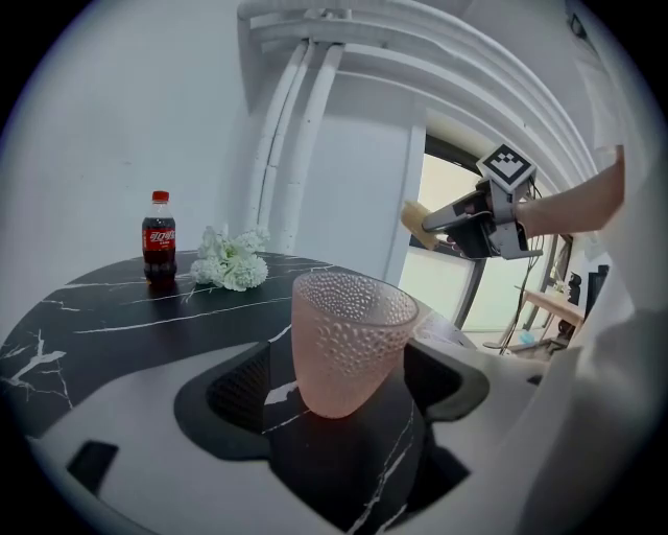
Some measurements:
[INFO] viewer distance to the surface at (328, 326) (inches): 2.5
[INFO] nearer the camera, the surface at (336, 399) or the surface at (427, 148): surface at (336, 399)
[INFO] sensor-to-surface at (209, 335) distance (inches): 5.5
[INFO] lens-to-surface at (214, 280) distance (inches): 9.1
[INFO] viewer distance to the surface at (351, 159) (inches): 30.9
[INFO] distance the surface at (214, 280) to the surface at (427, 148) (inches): 60.8
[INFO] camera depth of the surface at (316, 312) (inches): 2.6
